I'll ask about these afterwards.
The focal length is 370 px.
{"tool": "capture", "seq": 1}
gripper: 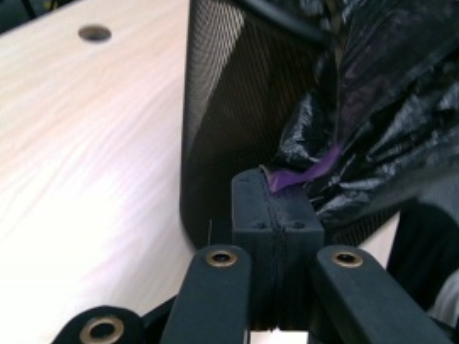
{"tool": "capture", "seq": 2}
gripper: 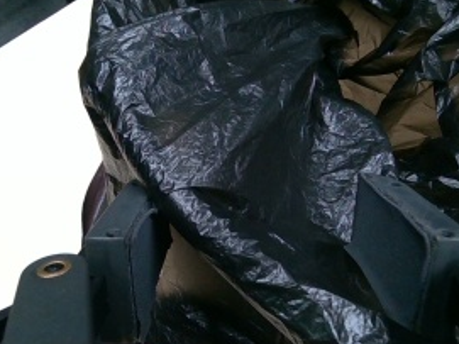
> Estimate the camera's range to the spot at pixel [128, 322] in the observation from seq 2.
roughly 7.4 centimeters
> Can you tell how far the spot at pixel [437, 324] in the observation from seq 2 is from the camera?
roughly 7.5 centimeters
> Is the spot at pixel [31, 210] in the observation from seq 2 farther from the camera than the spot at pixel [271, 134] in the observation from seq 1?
yes
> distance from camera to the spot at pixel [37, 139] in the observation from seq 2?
roughly 39.8 centimeters
